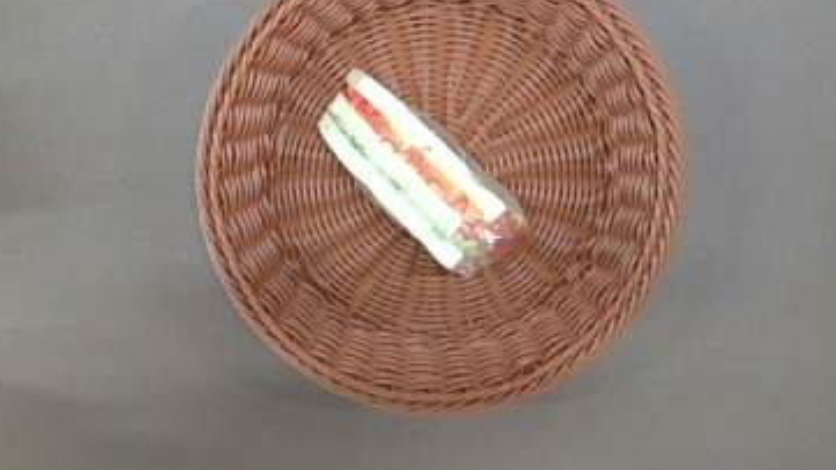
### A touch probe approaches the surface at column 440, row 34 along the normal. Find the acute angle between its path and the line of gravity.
2°

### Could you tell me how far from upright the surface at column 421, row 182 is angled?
48°

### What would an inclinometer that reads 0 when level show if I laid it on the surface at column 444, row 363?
50°

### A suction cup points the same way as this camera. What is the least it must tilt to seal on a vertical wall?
80°

